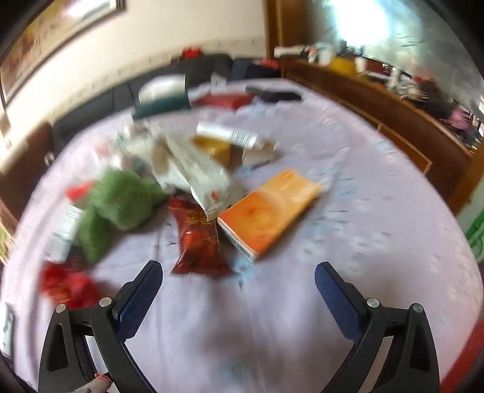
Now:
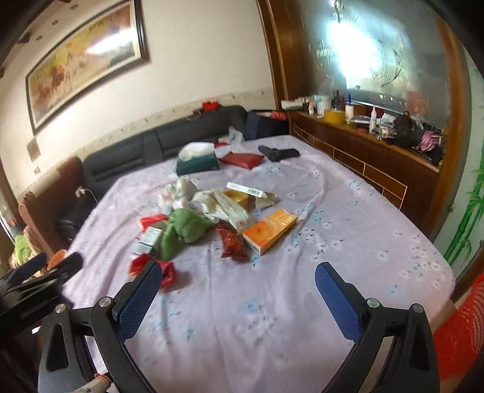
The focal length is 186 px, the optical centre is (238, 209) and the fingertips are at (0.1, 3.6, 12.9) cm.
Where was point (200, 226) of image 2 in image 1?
[142, 200]
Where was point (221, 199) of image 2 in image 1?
[179, 149]
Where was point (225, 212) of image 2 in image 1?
[184, 174]
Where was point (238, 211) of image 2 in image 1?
[211, 171]
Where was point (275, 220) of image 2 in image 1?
[279, 191]
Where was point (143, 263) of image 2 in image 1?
[56, 275]
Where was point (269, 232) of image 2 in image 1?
[270, 217]
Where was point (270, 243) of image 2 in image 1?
[272, 239]
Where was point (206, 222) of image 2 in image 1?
[154, 192]
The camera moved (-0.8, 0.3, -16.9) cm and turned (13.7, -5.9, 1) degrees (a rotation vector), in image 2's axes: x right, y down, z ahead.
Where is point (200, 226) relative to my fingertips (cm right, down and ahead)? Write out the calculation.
Same point in image 1: (142, 200)
Lens distortion: too large to triangulate
Depth ≈ 34.6 cm
Right of the camera ≈ -7.4 cm
Down from the camera ≈ 3.2 cm
From the fingertips = (right, down, depth) − fingertips = (-7.4, 3.2, 34.6) − (0.1, 3.6, 12.9) = (-7.5, -0.4, 21.7) cm
Would the fingertips close on that exact spot? no
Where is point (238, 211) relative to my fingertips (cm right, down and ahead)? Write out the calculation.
Same point in image 1: (211, 171)
Lens distortion: small
With the camera's turn undone = (211, 171) rotated by (-13.7, 5.9, -1) degrees = (230, 216)
Disparity in x = 230 − 238 = -8 px, too small to triangulate
Depth ≈ 34.7 cm
Right of the camera = (x − centre x) × depth ÷ focal length = (238 − 238) × 34.7 ÷ 186 = 0.0 cm
Down from the camera = (y − centre y) × depth ÷ focal length = (211 − 209) × 34.7 ÷ 186 = 0.4 cm
From the fingertips = (right, down, depth) − fingertips = (0.0, 0.4, 34.7) − (0.1, 3.6, 12.9) = (-0.1, -3.2, 21.8) cm
Would the fingertips close on that exact spot? no
